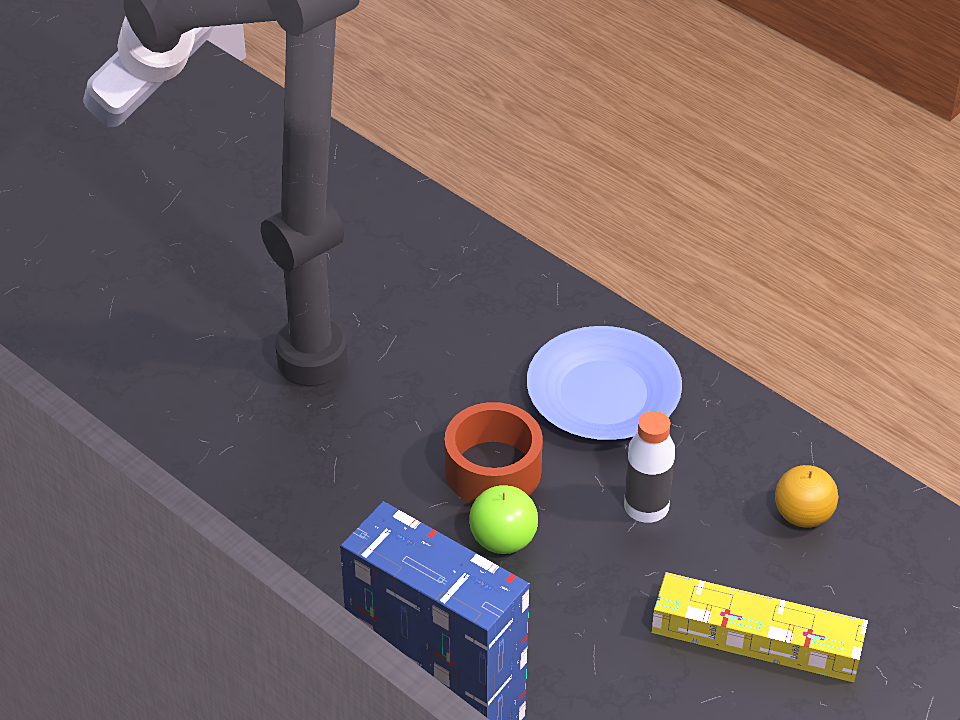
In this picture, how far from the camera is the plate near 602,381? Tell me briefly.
Roughly 2.18m from the viewpoint.
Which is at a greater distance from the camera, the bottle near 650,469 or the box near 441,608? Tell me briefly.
The bottle is more distant.
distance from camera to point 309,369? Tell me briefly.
About 2.16m from the camera.
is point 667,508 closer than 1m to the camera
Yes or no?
No.
